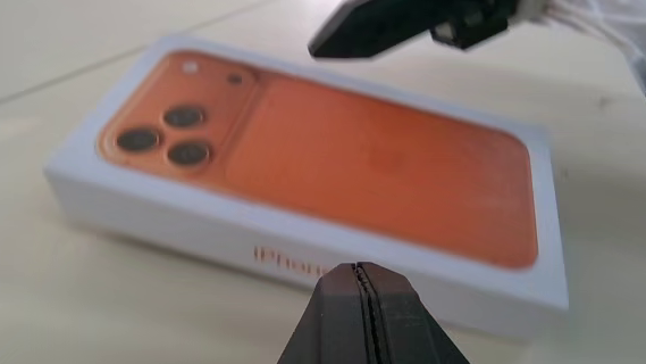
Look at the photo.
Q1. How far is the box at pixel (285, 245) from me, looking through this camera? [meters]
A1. I'd estimate 0.147 meters.

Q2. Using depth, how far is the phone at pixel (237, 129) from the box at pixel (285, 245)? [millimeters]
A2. I get 55 millimeters.

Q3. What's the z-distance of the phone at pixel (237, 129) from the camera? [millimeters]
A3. It's 172 millimeters away.

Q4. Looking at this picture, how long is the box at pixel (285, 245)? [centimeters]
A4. About 17.9 centimeters, I think.

